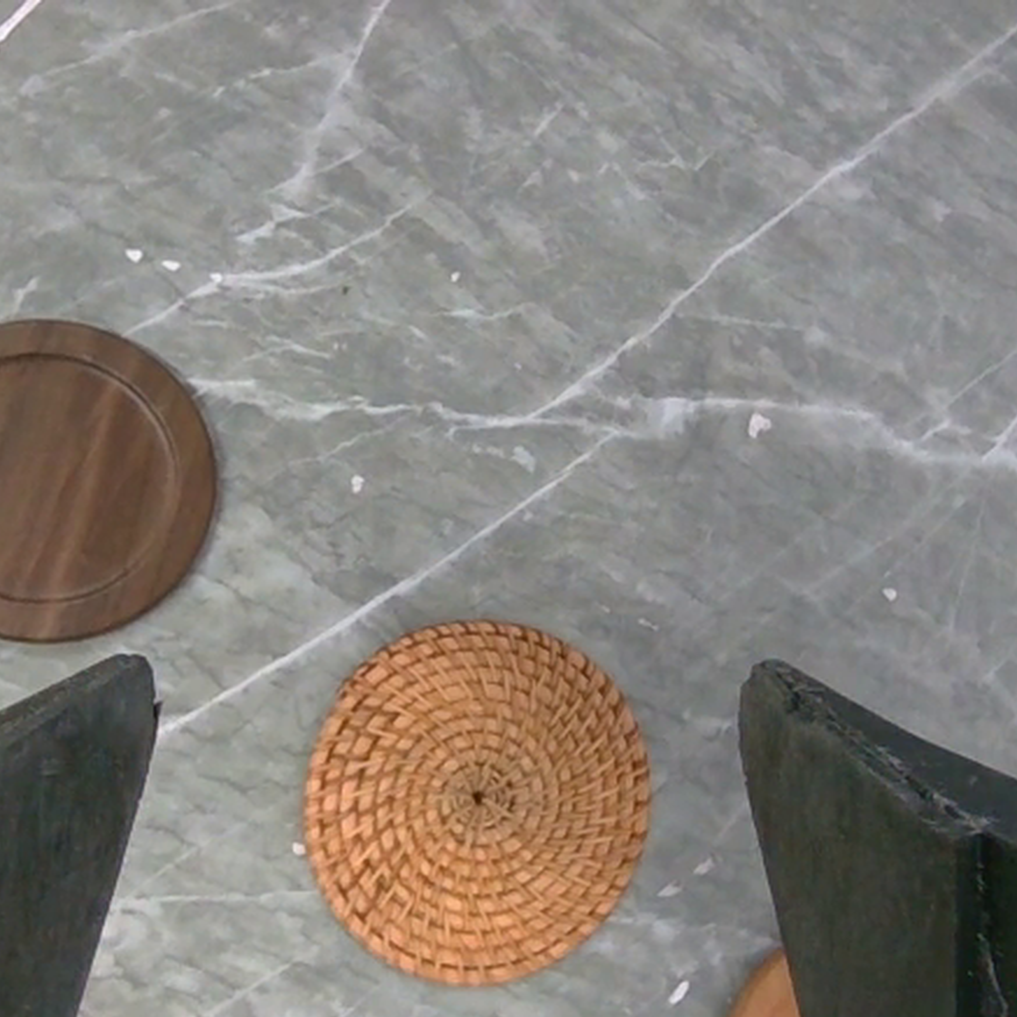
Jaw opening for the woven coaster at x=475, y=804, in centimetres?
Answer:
10.4 centimetres
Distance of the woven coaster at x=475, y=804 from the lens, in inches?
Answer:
11.8 inches
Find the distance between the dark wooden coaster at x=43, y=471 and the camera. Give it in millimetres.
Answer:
277 millimetres
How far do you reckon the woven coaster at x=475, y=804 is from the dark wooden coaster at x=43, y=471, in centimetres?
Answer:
15.5 centimetres
